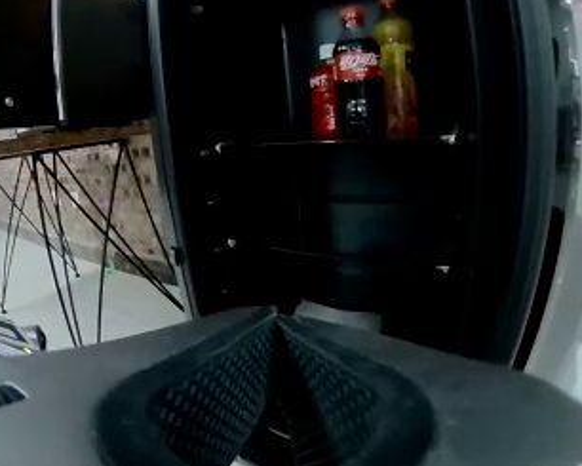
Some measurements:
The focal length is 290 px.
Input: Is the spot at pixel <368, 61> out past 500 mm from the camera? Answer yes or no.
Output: No
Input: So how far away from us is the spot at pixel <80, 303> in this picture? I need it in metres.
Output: About 1.379 m
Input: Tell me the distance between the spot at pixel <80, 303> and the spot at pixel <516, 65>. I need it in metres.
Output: About 1.854 m
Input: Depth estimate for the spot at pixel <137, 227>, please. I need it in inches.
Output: About 55.9 in
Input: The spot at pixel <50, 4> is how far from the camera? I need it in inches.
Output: About 20.6 in
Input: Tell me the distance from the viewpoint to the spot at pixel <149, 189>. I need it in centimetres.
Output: About 129.3 cm
